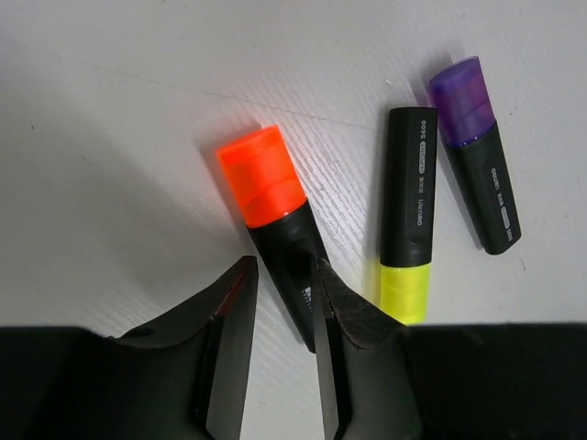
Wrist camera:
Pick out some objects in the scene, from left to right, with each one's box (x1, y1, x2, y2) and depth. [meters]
1. orange highlighter: [216, 126, 328, 353], 0.133 m
2. yellow highlighter: [379, 107, 437, 324], 0.160 m
3. purple highlighter: [428, 57, 521, 255], 0.164 m

